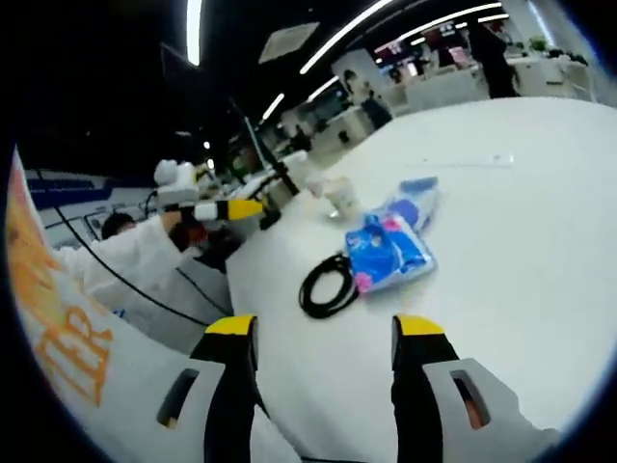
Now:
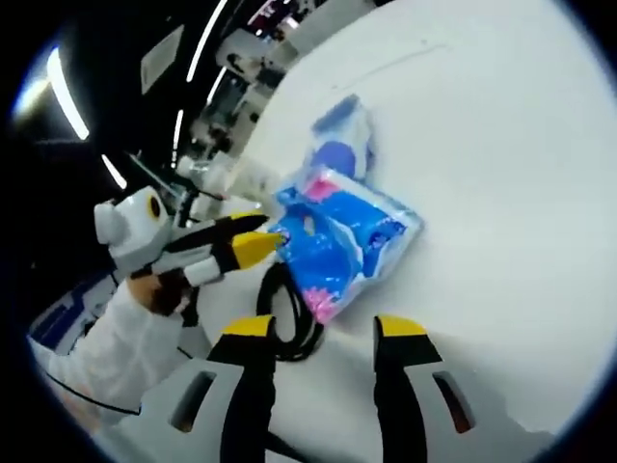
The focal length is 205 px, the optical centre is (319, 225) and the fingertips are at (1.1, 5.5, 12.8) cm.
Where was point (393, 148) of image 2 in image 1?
[442, 222]
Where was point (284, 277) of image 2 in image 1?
[341, 264]
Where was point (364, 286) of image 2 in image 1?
[394, 280]
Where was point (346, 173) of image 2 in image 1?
[409, 223]
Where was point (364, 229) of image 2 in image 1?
[407, 256]
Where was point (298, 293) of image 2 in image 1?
[347, 276]
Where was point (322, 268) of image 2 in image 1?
[373, 266]
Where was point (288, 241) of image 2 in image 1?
[356, 244]
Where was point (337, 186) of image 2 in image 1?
[401, 228]
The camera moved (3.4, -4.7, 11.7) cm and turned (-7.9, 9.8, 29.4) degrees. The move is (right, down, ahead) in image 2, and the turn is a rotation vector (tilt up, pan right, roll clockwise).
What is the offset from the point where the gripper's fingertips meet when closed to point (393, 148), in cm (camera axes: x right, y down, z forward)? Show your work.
Match in image 1: (442, 222)
Lens distortion: too large to triangulate
Estimated depth ~ 18.4 cm
Right of the camera ~ 7.3 cm
Down from the camera ~ -7.7 cm
From the fingertips = (right, down, depth) - fingertips = (7.3, -7.7, 18.4) - (1.1, 5.5, 12.8) = (6.2, -13.2, 5.6) cm
Between the fingers? no
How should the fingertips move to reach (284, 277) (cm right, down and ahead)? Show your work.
Match in image 1: (341, 264)
Lens distortion: small
With the camera's turn undone = (341, 264) rotated by (7.9, -9.8, -29.4) degrees = (316, 230)
Disparity in y = 230 - 277 = -47 px
Pixels from centre = 230 - 225 = 5 px
Depth = (focal length * move down - pixels from centre * move ahead) / disparity = (205 * (-4.7) - 5 * 11.7) / (-47) = (-963.5 - 58.5) / (-47) = -1022 / (-47) = 21.7 cm
Right of the camera = (x - centre x) * depth / focal length = (284 - 319) * 21.7 / 205 = -3.7 cm
Down from the camera = (y - centre y) * depth / focal length = (277 - 225) * 21.7 / 205 = 5.5 cm
From the fingertips = (right, down, depth) - fingertips = (-3.7, 5.5, 21.7) - (1.1, 5.5, 12.8) = (-4.8, 0.0, 8.9) cm
Between the fingers? no
